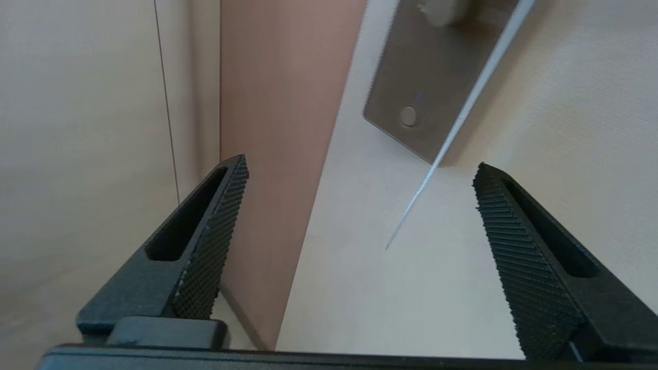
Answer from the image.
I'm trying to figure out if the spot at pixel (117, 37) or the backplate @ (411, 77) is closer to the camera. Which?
the backplate @ (411, 77)

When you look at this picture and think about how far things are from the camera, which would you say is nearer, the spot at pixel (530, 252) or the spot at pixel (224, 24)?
the spot at pixel (530, 252)

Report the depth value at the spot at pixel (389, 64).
8.1 inches

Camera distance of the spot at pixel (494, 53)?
6.3 inches

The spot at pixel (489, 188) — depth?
4.5 inches

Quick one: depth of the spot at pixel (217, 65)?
21.4 inches

